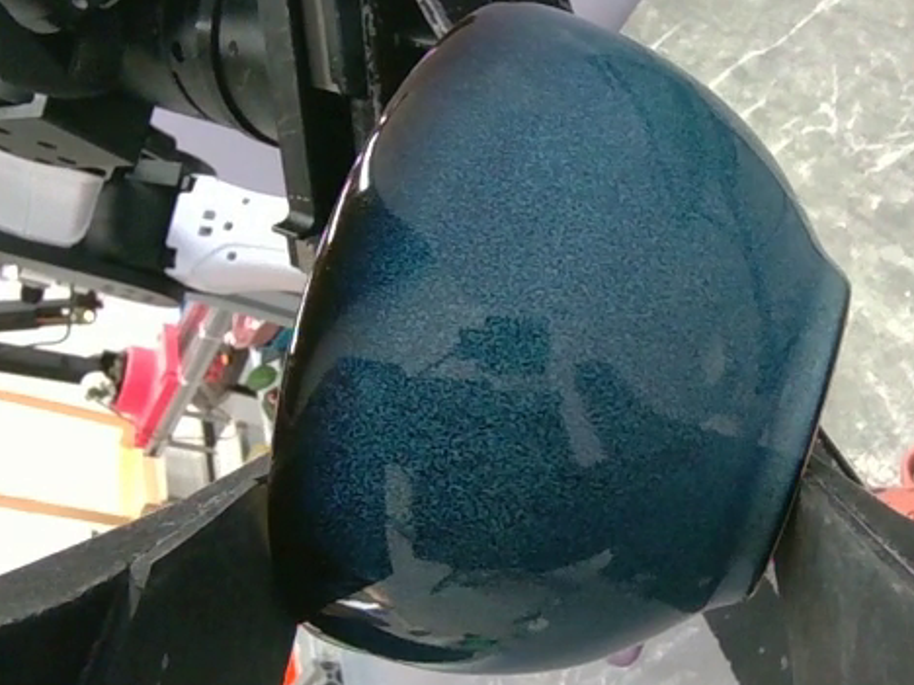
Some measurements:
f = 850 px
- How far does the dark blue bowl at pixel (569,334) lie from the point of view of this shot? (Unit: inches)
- ~4.2 inches
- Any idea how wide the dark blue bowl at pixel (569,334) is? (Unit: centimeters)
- ~7.2 centimeters
